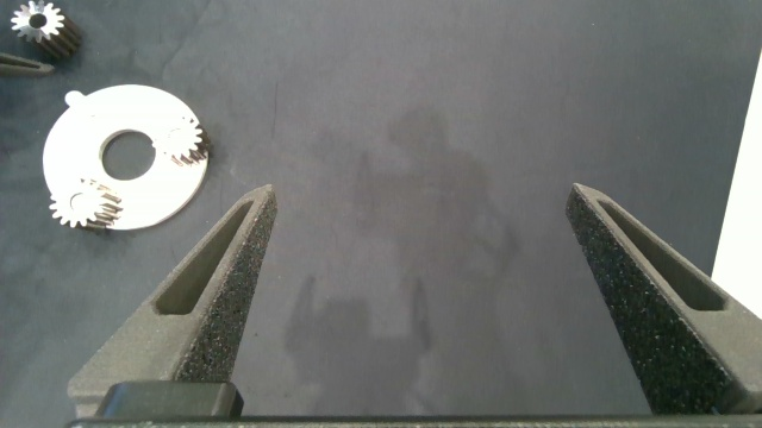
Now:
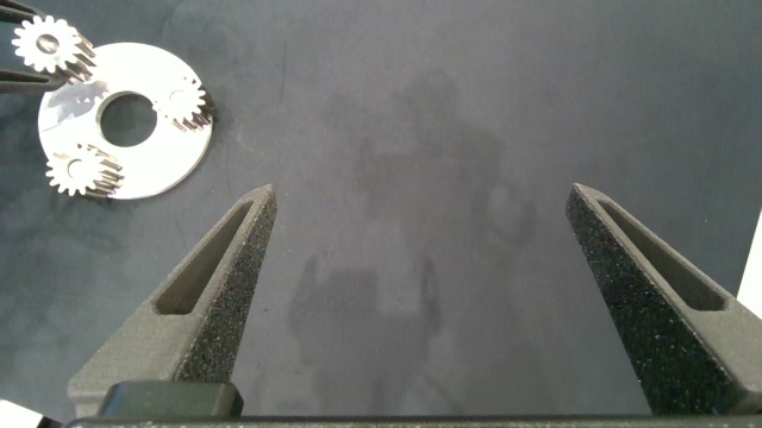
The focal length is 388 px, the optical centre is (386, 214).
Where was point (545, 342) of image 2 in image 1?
[524, 363]
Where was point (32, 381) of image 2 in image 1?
[25, 409]
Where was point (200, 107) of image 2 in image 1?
[197, 144]
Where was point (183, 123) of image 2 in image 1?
[181, 158]
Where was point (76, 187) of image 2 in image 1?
[78, 219]
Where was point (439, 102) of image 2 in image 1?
[420, 137]
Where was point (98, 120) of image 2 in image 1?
[100, 156]
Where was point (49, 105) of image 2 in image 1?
[55, 142]
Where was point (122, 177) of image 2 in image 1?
[120, 209]
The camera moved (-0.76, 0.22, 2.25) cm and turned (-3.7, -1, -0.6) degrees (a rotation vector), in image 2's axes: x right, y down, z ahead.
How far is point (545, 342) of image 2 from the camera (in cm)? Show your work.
Same point in image 1: (524, 363)
Lens distortion: small
With the camera's turn undone = (524, 363) rotated by (3.7, 1, 0.6) degrees = (527, 337)
Disparity in x = 527 - 545 = -18 px
Pixels from centre = 527 - 386 = 141 px
Depth = (focal length * move right - pixels from centre * move ahead) / disparity = (388 * (-0.76) - 141 * 2.25) / (-18) = (-294.88 - 317.25) / (-18) = -612.13 / (-18) = 34.0 cm
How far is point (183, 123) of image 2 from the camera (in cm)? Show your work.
Same point in image 1: (181, 158)
Lens distortion: small
With the camera's turn undone = (181, 158) rotated by (3.7, 1, 0.6) degrees = (188, 131)
Disparity in y = 131 - 123 = 8 px, too small to triangulate
Depth by eye ~ 31.8 cm
